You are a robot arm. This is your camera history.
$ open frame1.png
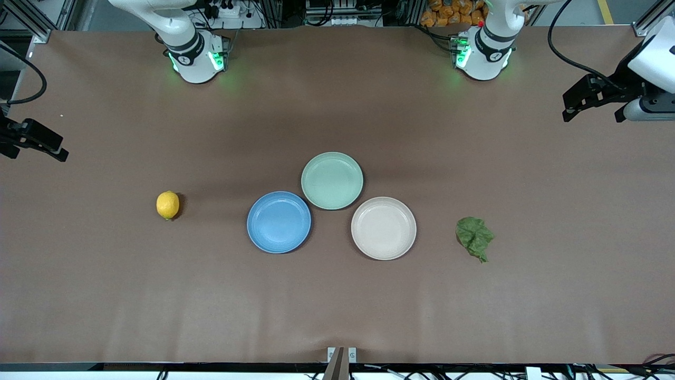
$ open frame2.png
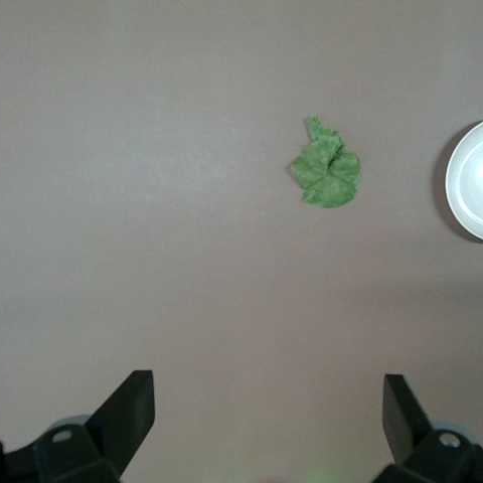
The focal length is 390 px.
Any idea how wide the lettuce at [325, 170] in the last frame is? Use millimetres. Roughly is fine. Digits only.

104

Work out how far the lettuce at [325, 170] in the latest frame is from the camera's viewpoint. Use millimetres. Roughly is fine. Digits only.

616

